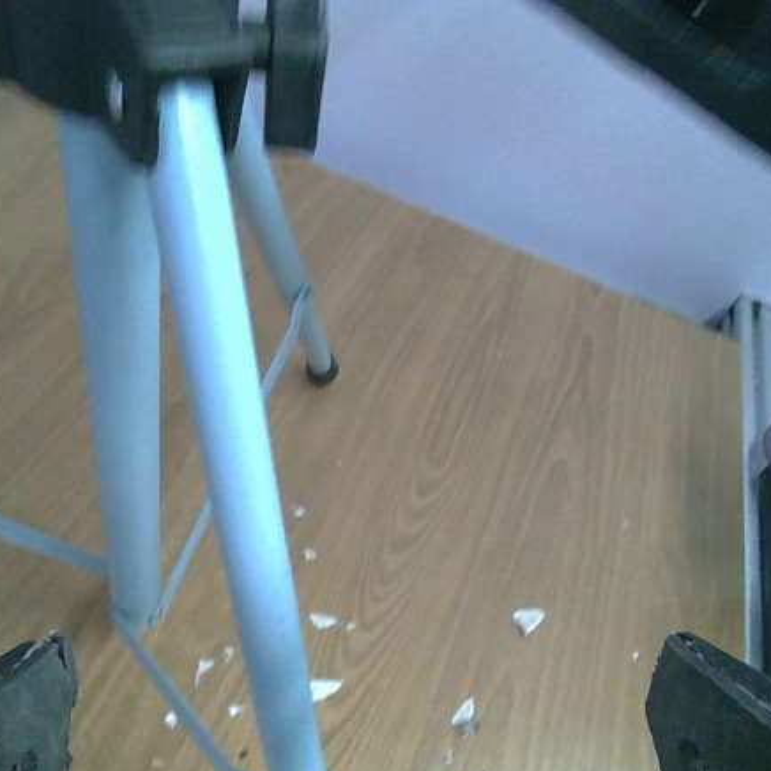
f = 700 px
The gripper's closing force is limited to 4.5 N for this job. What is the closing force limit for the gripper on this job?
The gripper's closing force limit is 4.5 N.
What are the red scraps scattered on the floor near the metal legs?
The scraps on the floor are white, not red, and look like small broken or torn pieces.
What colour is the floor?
The floor is brown.
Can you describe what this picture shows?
It shows the silvery metal legs of a stand on a wood-grain floor with small pale scraps scattered around, a plain pale wall behind, and dark gripper tips at the lower corners.
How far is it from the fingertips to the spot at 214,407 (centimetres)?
The gap is 5.1 cm.
